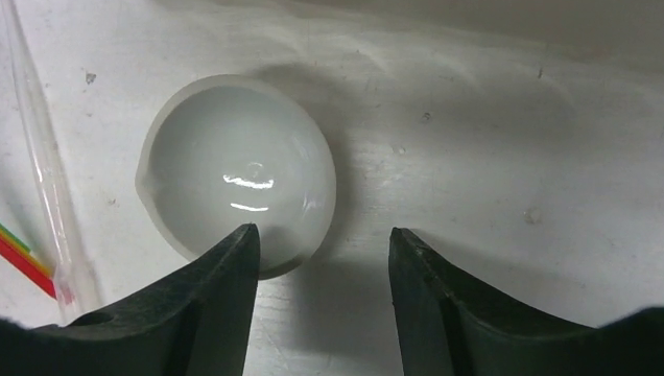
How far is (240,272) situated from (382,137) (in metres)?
0.07

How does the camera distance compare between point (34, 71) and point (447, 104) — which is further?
point (34, 71)

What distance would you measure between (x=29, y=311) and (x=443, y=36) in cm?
19.7

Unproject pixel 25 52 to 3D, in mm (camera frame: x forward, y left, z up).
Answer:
(185, 127, 56)

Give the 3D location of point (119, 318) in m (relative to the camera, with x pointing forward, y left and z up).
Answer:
(0.073, 0.034, -0.021)

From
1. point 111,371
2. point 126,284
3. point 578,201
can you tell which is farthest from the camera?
point 126,284

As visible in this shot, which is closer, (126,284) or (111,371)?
(111,371)

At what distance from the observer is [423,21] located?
0.490ft

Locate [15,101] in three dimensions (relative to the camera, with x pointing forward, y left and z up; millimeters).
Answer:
(187, 132, 36)

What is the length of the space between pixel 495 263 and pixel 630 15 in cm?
8.7

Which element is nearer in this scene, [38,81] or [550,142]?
[550,142]

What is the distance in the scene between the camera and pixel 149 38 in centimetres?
17.2

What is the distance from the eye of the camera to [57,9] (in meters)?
0.18

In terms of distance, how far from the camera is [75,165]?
7.14 inches

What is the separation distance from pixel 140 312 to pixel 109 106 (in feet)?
0.42

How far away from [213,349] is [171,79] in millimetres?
117

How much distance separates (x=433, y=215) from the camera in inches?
5.95

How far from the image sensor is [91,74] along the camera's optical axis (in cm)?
17.8

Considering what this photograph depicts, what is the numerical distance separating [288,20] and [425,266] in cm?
10.3

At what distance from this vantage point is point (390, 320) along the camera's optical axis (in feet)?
0.51

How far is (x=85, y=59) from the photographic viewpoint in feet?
0.59

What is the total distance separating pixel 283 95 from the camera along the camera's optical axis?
0.483 feet

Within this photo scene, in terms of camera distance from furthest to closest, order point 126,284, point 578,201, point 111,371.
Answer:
point 126,284 > point 578,201 > point 111,371
